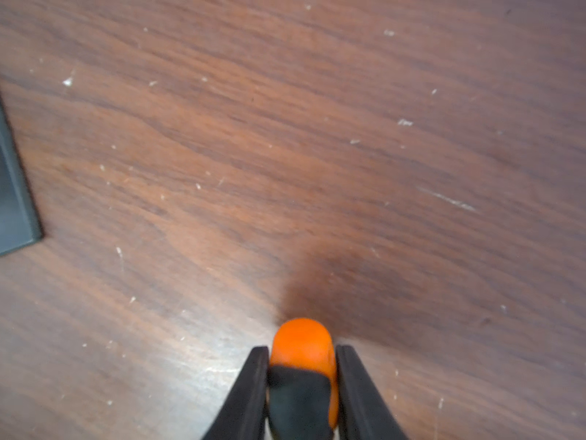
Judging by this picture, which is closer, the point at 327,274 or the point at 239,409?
the point at 239,409

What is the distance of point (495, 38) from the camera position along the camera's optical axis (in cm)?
9.8

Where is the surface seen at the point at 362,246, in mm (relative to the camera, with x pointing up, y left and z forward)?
(-11, -30, 106)

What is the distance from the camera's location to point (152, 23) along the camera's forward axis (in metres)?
0.111

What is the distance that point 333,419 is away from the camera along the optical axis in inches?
2.87

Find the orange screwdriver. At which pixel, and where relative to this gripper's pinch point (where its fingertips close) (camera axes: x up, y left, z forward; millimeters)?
(304, 336), offset (15, 1, -12)

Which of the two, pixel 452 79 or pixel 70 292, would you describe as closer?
pixel 452 79

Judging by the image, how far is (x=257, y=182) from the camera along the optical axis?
0.110 metres

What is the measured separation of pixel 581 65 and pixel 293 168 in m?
0.118

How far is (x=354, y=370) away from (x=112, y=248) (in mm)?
119

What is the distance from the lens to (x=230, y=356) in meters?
0.114

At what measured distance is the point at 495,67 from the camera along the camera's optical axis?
9.8cm

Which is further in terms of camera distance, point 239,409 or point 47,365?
point 47,365

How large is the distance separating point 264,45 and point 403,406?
15.9cm

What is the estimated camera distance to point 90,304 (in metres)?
0.121

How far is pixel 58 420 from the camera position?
0.126m

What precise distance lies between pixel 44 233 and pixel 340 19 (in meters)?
0.167

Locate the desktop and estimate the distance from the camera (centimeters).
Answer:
(310, 152), 10.7 centimeters

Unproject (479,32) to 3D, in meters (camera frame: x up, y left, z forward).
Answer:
(0.070, -0.075, 0.098)
